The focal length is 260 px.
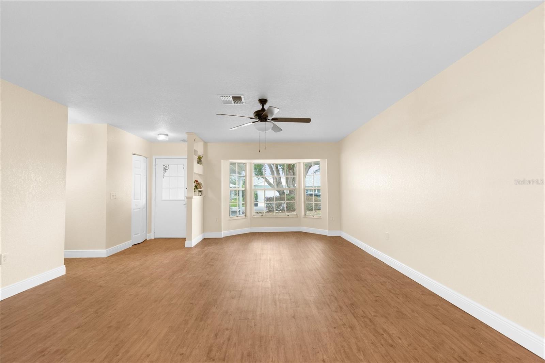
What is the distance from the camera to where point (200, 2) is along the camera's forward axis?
1.83 m

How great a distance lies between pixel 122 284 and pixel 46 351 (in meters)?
1.47

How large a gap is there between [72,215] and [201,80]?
12.7 ft

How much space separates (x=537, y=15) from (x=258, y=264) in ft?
13.8

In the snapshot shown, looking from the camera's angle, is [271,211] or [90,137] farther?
[271,211]

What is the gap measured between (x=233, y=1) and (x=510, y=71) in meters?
2.30

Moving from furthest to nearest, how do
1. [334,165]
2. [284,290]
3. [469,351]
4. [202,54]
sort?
1. [334,165]
2. [284,290]
3. [202,54]
4. [469,351]

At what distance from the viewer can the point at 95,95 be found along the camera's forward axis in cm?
354

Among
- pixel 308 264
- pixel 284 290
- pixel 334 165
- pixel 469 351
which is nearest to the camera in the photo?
pixel 469 351

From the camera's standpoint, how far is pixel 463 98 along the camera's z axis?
2656mm

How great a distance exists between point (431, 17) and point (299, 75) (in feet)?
4.39

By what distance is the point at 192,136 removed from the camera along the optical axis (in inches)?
229

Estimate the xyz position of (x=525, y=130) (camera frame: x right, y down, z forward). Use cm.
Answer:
(199, -40, 205)

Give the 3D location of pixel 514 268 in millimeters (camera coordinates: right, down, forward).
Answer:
(1971, 712, 2119)

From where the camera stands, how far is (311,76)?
3004 millimetres

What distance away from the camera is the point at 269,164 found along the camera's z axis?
25.8 feet

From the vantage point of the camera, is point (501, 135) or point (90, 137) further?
point (90, 137)

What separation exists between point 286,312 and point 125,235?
4.45 m

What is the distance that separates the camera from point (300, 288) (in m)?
3.30

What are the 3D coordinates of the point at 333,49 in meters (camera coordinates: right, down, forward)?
(0.57, -1.24, 2.44)

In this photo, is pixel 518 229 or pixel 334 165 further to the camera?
pixel 334 165

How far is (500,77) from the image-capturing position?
226 cm

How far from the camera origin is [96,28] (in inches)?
82.9
